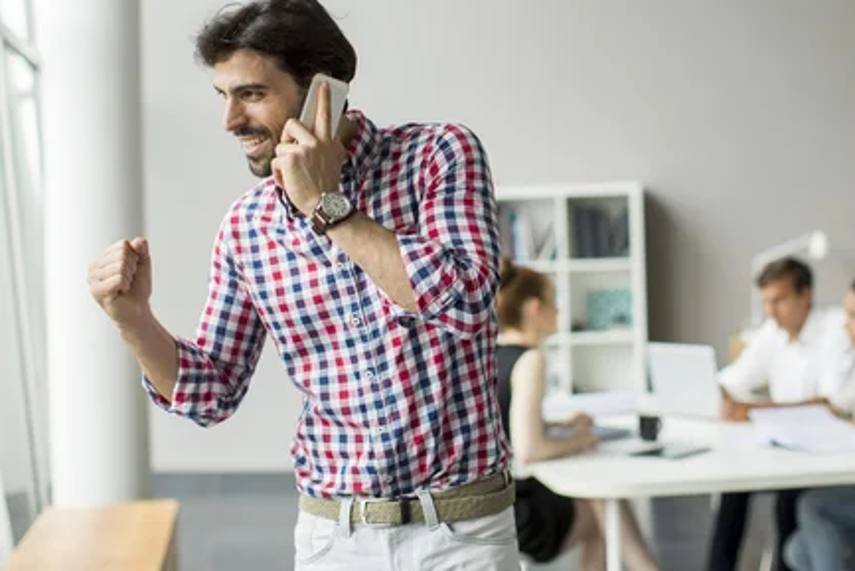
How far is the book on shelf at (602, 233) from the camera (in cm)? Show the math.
Endpoints: (569, 229), (629, 229)
Physical size ≈ 32.5 cm
Size in the image = 629 - 569 = 60 px
Focal length ≈ 1440 px
Distance = focal length × physical size / size in the image = 1440 × 32.5 / 60 = 780.0 cm
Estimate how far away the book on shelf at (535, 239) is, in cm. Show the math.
Endpoints: (522, 208), (522, 263)
Physical size ≈ 30.0 cm
Size in the image = 263 - 208 = 55 px
Distance = focal length × physical size / size in the image = 1440 × 30.0 / 55 = 785.5 cm
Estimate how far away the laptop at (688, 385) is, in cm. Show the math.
Endpoints: (683, 343), (683, 415)
Physical size ≈ 25.7 cm
Size in the image = 415 - 343 = 72 px
Distance = focal length × physical size / size in the image = 1440 × 25.7 / 72 = 514.0 cm
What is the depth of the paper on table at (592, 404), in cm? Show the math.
Endpoints: (543, 408), (638, 402)
Physical size ≈ 33.5 cm
Size in the image = √((638 - 543)² + (408 - 402)²) = 95 px
Distance = focal length × physical size / size in the image = 1440 × 33.5 / 95 = 507.8 cm
